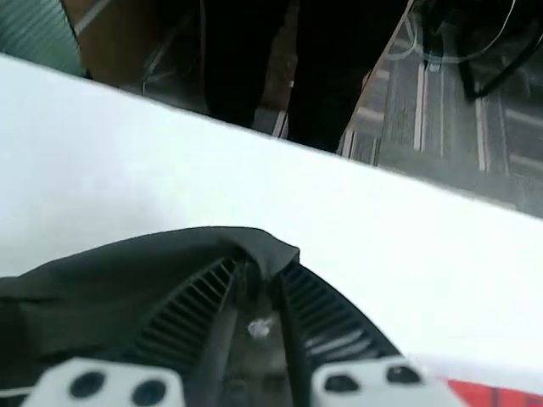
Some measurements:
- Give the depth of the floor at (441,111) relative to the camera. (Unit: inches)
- The camera is separated from the floor at (441,111) by 55 inches.
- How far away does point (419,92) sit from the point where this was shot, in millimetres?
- Point (419,92) sits 1436 millimetres from the camera.
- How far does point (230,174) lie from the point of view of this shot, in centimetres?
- Point (230,174) is at a depth of 29 centimetres.
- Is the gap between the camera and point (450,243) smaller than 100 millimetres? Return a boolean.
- False
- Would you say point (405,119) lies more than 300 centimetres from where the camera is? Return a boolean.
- False
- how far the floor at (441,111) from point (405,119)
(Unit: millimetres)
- The actual distance between the floor at (441,111) and point (405,119) is close to 155 millimetres.
